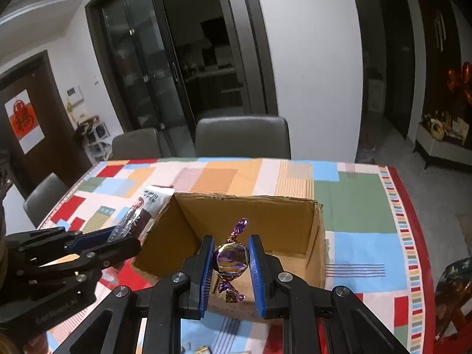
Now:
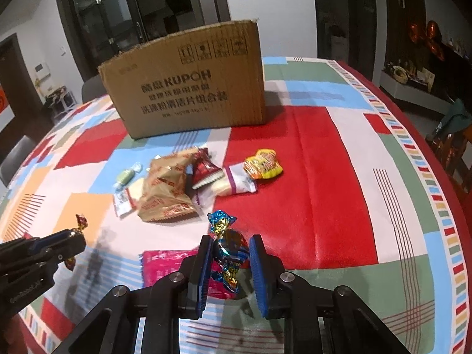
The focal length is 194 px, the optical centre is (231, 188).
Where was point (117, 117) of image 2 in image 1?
hidden
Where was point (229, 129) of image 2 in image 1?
[267, 326]
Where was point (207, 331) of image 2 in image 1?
out of view
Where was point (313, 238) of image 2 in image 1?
out of view
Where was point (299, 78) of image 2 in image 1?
[348, 226]
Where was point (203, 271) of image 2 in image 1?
on the gripper
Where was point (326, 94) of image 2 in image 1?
[369, 265]
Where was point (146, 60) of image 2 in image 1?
hidden
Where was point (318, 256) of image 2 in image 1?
out of view
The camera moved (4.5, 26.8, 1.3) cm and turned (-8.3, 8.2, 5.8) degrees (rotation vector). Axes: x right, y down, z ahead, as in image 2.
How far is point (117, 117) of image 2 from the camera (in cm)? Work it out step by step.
In image 1: hidden, so can't triangulate
Depth ≈ 42.3 cm
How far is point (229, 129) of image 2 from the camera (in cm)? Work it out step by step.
In image 1: (267, 326)
Lens distortion: too large to triangulate
Depth ≈ 27.6 cm
